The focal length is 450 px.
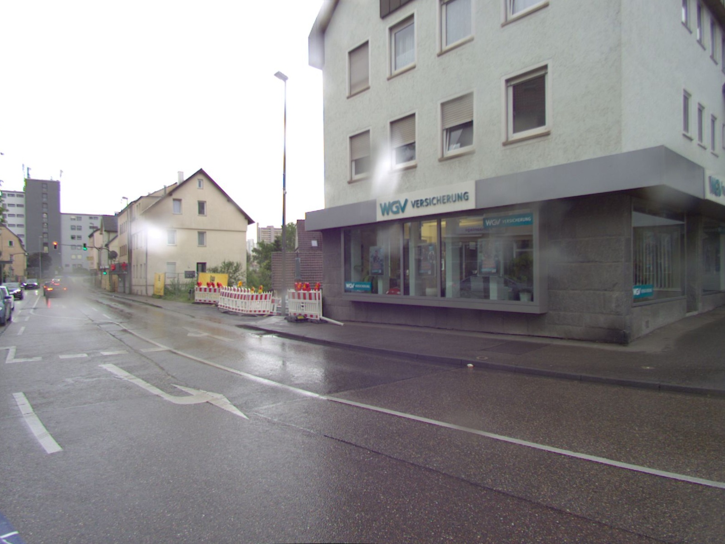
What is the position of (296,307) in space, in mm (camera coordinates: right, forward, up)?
(-2430, 16358, -1243)

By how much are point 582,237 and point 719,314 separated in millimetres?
5896

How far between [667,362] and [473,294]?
532cm

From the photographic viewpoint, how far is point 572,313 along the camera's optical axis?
9.82m

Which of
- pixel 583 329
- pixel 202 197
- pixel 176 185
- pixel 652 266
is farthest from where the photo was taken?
pixel 176 185

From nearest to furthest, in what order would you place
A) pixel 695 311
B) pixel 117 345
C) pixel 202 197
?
pixel 117 345 < pixel 695 311 < pixel 202 197

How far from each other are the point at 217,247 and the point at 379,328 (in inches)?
1318

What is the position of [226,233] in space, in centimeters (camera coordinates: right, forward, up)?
(-1344, 4365, 373)

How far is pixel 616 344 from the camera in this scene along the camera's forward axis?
9.23 m

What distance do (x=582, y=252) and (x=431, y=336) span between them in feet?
12.7

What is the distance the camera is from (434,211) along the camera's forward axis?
38.3 ft

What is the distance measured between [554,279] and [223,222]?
3803cm

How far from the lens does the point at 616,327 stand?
9231mm

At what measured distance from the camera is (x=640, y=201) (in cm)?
994

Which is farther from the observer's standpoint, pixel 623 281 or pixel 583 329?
pixel 583 329

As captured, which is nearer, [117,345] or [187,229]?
[117,345]

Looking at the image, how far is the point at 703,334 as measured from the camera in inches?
381

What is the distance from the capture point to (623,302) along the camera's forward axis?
359 inches

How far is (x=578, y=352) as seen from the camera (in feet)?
31.1

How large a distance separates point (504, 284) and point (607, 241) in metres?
2.55

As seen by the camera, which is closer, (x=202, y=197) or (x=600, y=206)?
(x=600, y=206)

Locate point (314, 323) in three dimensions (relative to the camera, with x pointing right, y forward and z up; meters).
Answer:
(-1.65, 15.18, -1.67)

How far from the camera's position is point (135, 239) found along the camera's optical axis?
146 feet
